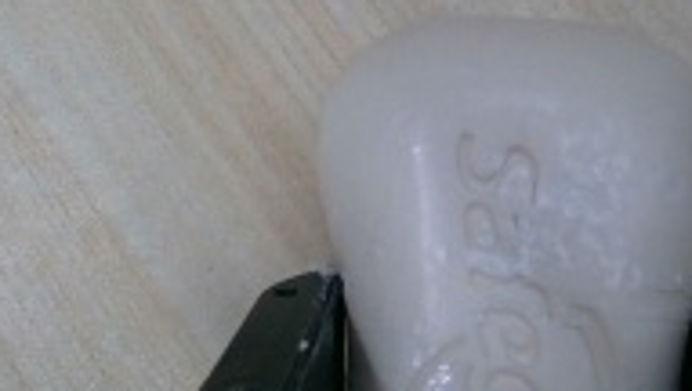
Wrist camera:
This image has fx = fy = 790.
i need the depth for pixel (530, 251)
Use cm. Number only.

7.3

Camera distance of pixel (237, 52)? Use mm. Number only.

122

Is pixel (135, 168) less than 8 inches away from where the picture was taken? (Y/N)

Y.

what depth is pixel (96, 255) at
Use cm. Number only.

11.8

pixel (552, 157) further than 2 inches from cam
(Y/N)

Y.

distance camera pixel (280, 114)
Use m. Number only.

0.120

